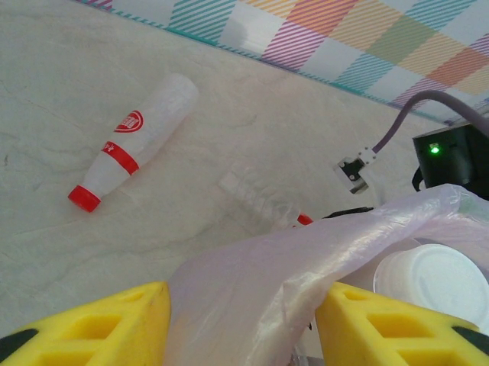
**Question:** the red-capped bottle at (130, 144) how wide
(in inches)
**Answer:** Roughly 2.1 inches

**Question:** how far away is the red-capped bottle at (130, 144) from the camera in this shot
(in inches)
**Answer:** Roughly 13.4 inches

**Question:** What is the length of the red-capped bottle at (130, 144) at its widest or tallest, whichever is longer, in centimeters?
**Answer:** Roughly 20.4 centimeters

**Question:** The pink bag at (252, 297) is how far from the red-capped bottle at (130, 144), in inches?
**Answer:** Roughly 11.9 inches

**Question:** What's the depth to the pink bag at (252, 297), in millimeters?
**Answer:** Roughly 77 millimeters

